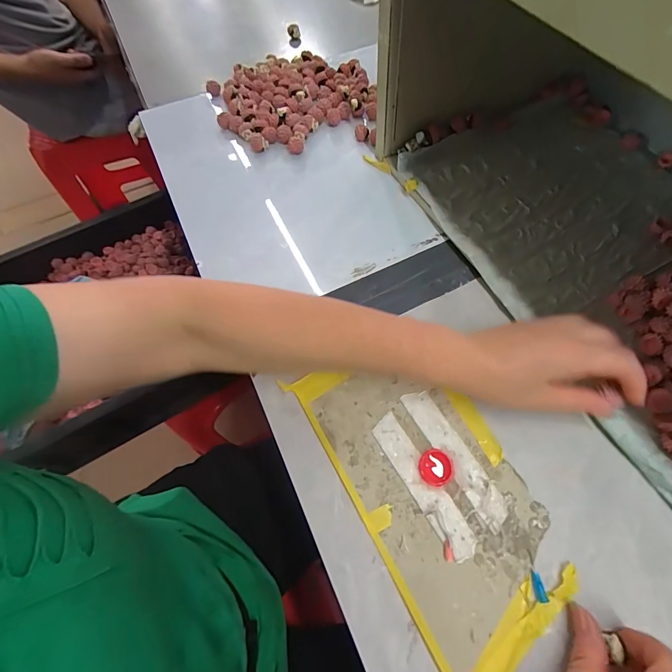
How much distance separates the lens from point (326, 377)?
0.331 meters

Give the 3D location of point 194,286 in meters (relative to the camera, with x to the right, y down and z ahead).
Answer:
(-0.097, -0.035, 0.259)

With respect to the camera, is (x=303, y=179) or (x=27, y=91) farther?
(x=27, y=91)

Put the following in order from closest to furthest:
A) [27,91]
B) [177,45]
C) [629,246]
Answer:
[629,246] < [177,45] < [27,91]

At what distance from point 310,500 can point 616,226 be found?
42.0 cm

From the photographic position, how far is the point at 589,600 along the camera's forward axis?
0.246 m

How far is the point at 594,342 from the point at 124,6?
1.003 metres

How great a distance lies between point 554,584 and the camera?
0.250 m

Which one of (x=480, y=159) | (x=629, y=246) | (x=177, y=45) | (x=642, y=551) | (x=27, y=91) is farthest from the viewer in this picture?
(x=27, y=91)

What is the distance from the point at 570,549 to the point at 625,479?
0.073 metres

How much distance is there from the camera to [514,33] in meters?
0.299

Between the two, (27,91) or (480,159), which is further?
(27,91)

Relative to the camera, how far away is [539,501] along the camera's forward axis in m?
0.272

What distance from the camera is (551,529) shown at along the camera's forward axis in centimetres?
26.5

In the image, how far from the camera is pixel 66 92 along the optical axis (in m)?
0.859

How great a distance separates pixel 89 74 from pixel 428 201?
3.015 ft

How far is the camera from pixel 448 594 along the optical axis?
25.5cm

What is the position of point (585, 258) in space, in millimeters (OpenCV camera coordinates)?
(261, -81, 353)

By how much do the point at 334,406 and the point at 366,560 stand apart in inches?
4.61

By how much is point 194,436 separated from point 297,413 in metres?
0.521

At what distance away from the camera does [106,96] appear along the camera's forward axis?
2.935 ft

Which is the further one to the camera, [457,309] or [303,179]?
[303,179]

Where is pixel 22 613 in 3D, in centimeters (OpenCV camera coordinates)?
(-13.8, 12.3, 17.8)
